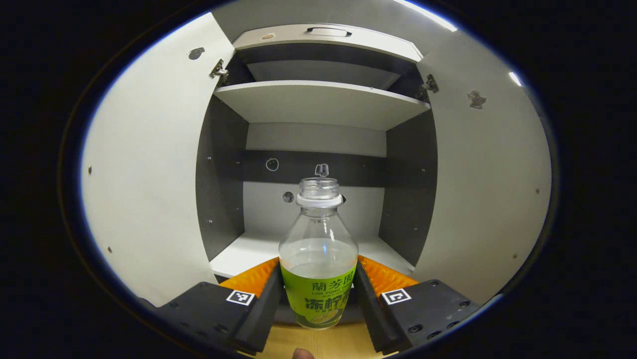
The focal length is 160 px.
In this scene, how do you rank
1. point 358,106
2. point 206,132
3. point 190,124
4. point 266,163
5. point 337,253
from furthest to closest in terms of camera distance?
point 266,163
point 358,106
point 206,132
point 190,124
point 337,253

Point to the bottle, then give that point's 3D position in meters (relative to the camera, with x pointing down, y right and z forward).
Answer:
(319,260), at (0.057, 0.001, 0.093)

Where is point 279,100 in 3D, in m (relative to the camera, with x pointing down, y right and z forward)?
(-0.229, -0.094, 0.341)

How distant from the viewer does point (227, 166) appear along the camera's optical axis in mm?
382

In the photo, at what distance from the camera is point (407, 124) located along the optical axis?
38.3 centimetres

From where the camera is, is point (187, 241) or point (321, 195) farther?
point (187, 241)

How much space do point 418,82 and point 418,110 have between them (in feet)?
0.321

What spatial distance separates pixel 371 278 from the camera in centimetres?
9.1

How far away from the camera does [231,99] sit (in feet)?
0.985

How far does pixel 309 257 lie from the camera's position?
9.4 centimetres

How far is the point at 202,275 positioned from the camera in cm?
20.4

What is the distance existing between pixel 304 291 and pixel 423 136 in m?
0.410

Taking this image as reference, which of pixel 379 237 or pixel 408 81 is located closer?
pixel 408 81

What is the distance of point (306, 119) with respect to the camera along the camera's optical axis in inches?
18.73

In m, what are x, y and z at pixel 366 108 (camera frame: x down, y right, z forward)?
(-0.218, 0.126, 0.363)

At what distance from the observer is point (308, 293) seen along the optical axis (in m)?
0.091

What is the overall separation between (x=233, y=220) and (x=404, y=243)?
1.668 ft

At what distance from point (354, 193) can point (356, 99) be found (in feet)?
1.122
